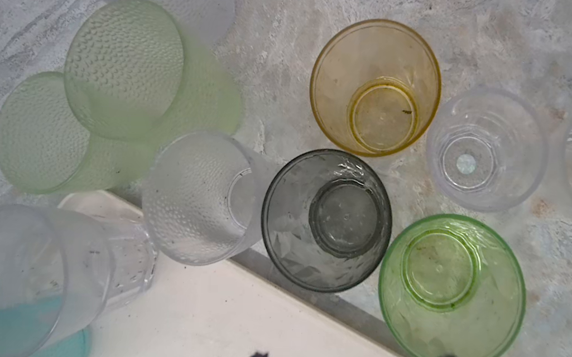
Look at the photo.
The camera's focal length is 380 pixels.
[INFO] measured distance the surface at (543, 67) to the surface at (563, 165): 6.8cm
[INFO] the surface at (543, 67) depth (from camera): 24.0cm
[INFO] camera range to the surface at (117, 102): 23.3cm
